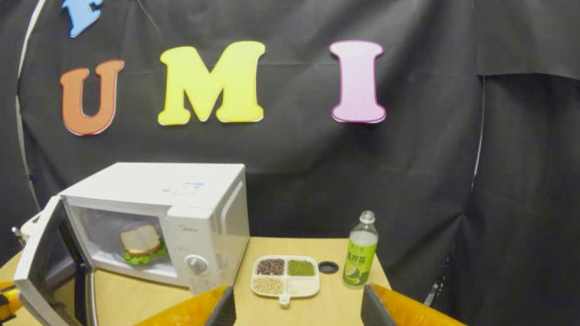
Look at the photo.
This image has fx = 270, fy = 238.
How far away does the small dark cap at pixel x=329, y=266 sit from the point where this was shot? -> The camera is 60.3 centimeters from the small dark cap at pixel x=329, y=266.
is the camera less than 40 centimeters away from the spot at pixel x=281, y=183
Return a boolean. -> false
Which one is deeper in the image, the spot at pixel x=429, y=218 or the spot at pixel x=214, y=285? -> My answer is the spot at pixel x=429, y=218.
Is it more than 30 centimeters from the camera to the spot at pixel x=307, y=302? Return a boolean. -> true
Please determine how far apart the spot at pixel x=429, y=218 and the small dark cap at pixel x=329, y=266 are. -> I get 46.6 centimeters.
Tell me: the spot at pixel x=124, y=125 or the spot at pixel x=482, y=88, which is nearer the camera? -> The spot at pixel x=482, y=88 is nearer the lens.
Distance of the spot at pixel x=74, y=148 from camera < 40 centimeters? Return a boolean. -> false
